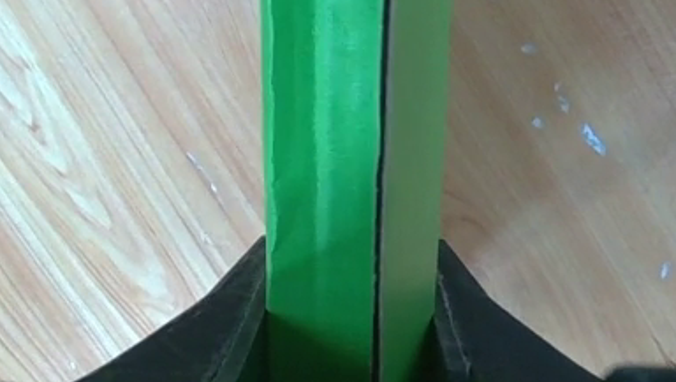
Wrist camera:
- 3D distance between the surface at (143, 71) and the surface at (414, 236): 0.129 m
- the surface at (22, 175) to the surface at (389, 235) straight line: 0.165 m
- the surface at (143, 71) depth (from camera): 0.202 m
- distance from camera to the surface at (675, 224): 0.181 m
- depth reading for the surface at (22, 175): 0.224 m
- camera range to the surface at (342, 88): 0.089 m
